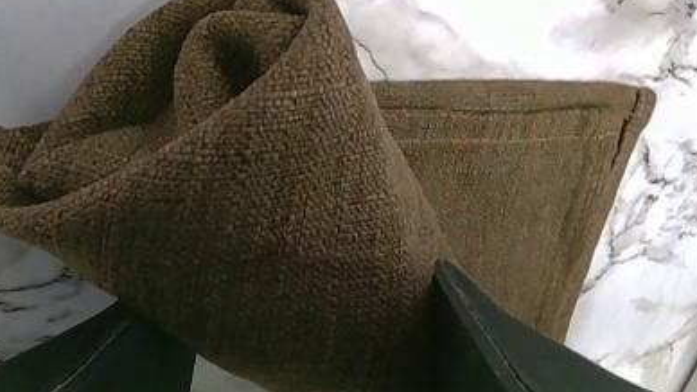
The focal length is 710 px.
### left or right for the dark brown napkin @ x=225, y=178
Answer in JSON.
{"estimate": "left"}

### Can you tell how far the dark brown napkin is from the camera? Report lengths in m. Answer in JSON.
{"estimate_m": 0.109}

